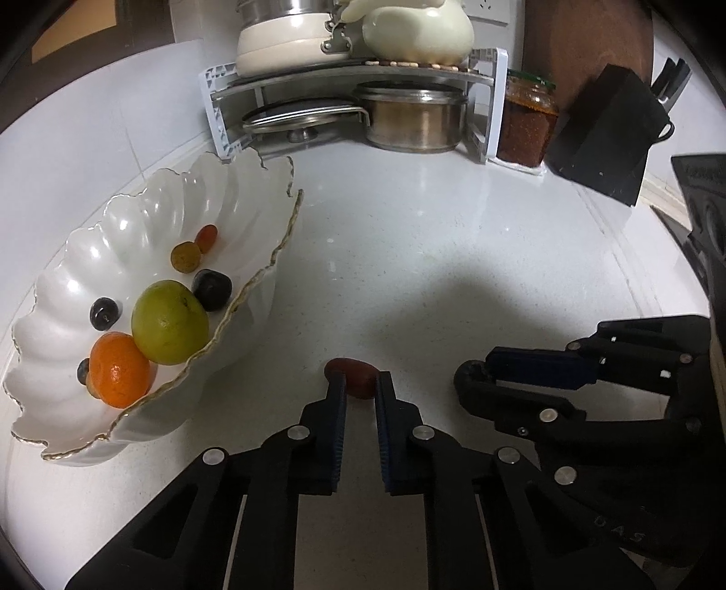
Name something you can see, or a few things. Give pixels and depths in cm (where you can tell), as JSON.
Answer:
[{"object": "green fruit", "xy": [170, 322], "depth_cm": 12.1}, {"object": "small red-brown fruit", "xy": [359, 368], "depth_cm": 13.6}, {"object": "white scalloped bowl", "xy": [272, 254], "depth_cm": 12.0}, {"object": "corner rack", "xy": [492, 105], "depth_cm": 24.1}, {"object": "steel pot", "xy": [415, 118], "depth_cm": 29.5}, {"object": "black knife block", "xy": [604, 136]}]

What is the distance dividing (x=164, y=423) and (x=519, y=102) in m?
0.453

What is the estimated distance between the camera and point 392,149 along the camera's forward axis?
34.7 cm

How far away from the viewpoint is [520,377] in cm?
12.2

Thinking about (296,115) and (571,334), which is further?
(296,115)

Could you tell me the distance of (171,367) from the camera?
14.1 centimetres

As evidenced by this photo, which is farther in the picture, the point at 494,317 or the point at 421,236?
the point at 421,236

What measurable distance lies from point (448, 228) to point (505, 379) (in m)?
0.144

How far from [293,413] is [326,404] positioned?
0.049m

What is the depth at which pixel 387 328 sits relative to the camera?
166mm

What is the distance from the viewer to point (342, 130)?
0.434m

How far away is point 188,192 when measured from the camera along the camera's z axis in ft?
0.730

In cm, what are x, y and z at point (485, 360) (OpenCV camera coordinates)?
(7.2, 3.0, 14.8)

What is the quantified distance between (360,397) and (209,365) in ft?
0.245

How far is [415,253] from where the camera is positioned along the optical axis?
207mm

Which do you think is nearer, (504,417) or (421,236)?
(504,417)

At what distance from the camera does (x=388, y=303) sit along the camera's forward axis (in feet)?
0.583

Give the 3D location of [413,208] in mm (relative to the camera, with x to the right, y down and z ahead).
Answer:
(50, -93, 247)
